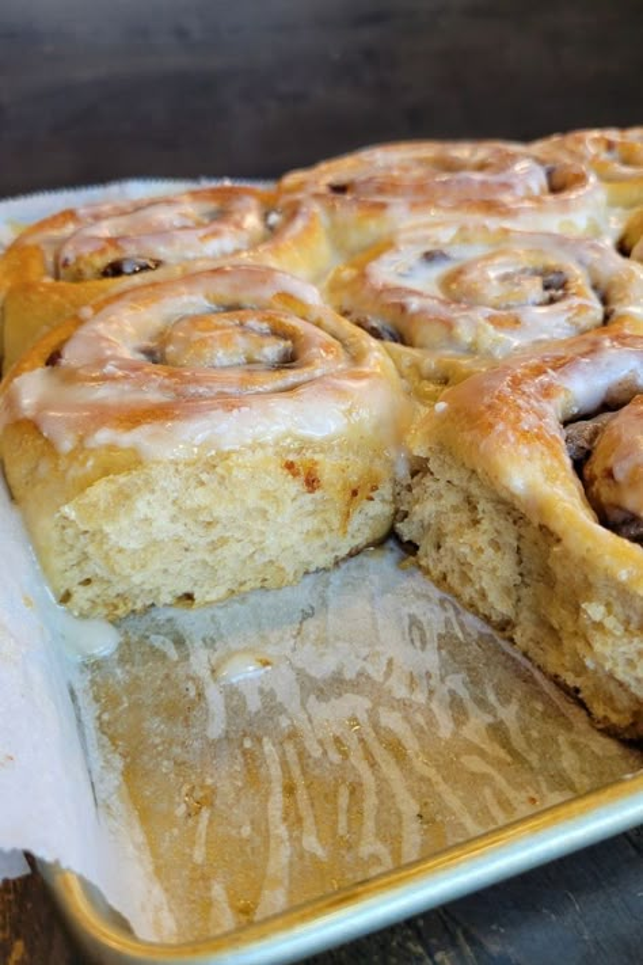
how far away is pixel (239,530) from the camera in this shot
[a] 371mm [b] 205mm
a
how far away is the glazed cinnamon roll at (448,187) from the camera in this shot
[a] 883mm [b] 458mm
b
how far away is pixel (597,764) from the camera in this shot
[a] 339mm [b] 712mm
a
how far away is pixel (627,592) from the camera in this shot
[a] 228mm [b] 706mm [c] 484mm [d] 332mm
d
how far away is pixel (398,339) from the camera in this shot
[a] 813mm [b] 203mm [c] 406mm [d] 1629mm
c
